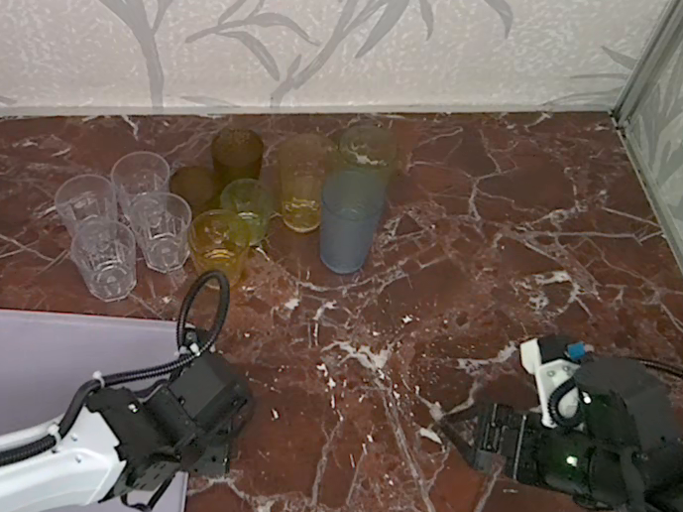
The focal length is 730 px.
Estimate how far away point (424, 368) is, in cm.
94.7
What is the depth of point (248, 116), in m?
1.24
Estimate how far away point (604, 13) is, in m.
1.15
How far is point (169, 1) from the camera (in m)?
1.12
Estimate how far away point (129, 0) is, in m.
1.11
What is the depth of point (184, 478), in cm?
83.7
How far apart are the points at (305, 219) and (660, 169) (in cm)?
61.7
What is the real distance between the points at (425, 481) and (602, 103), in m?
0.77
